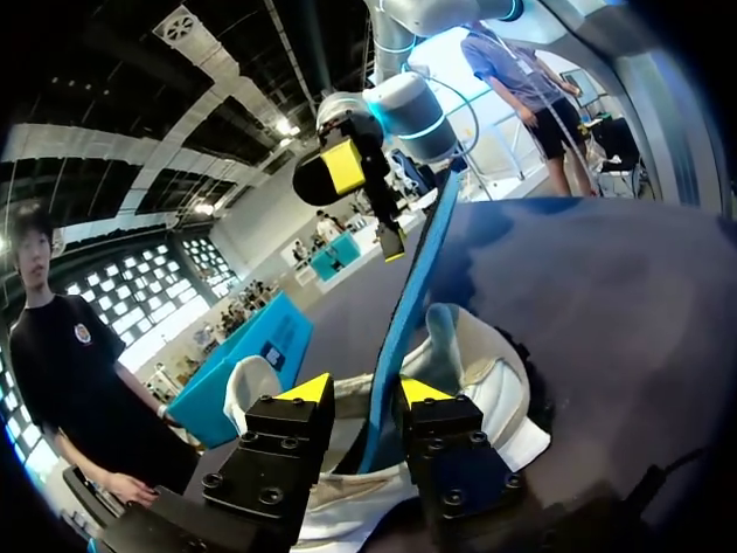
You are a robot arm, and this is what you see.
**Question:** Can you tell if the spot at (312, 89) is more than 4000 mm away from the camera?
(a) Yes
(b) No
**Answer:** (a)

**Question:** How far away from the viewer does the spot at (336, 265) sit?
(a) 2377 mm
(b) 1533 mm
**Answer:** (b)

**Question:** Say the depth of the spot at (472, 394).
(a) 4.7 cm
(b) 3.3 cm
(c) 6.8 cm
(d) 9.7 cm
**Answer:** (d)

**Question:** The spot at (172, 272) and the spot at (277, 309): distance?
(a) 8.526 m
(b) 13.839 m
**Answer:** (a)

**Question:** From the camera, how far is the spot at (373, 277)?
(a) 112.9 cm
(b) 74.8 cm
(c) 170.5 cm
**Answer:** (b)

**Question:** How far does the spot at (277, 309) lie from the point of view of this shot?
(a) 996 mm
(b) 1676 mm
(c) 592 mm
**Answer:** (c)

